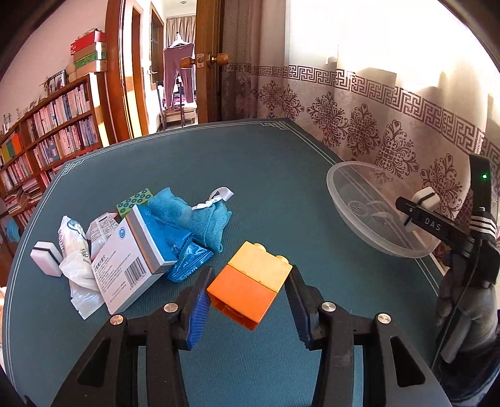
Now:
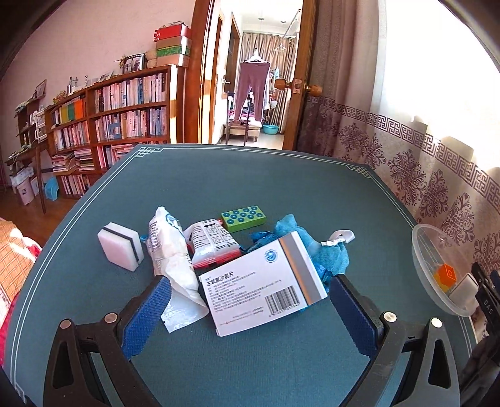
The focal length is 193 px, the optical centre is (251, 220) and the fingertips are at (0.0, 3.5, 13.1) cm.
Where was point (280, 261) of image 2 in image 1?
[128, 236]
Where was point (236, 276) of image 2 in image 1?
[107, 258]
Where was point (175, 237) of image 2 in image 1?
[74, 238]
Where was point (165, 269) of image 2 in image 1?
[62, 267]
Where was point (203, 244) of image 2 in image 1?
[96, 238]
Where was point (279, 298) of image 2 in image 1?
[132, 270]
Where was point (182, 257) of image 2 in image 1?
[78, 253]
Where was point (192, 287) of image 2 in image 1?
[86, 276]
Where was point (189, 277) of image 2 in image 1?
[83, 268]
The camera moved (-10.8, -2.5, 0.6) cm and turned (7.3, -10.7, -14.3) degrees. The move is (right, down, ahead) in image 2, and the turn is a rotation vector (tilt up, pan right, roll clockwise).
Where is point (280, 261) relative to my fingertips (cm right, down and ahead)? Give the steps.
In image 1: (128, 236)
Lens distortion: too large to triangulate
Estimated depth ≈ 15.7 cm
Right of the camera ≈ 2.4 cm
Down from the camera ≈ 3.5 cm
From the fingertips = (right, down, depth) - fingertips = (2.4, 3.5, 15.7) - (0.0, 3.5, 13.1) = (2.4, 0.0, 2.6) cm
Between the fingers? no
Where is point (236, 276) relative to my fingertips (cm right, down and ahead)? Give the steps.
In image 1: (107, 258)
Lens distortion: too large to triangulate
Estimated depth ≈ 16.5 cm
Right of the camera ≈ -1.3 cm
Down from the camera ≈ 5.0 cm
From the fingertips = (right, down, depth) - fingertips = (-1.3, 5.0, 16.5) - (0.0, 3.5, 13.1) = (-1.3, 1.5, 3.4) cm
Between the fingers? no
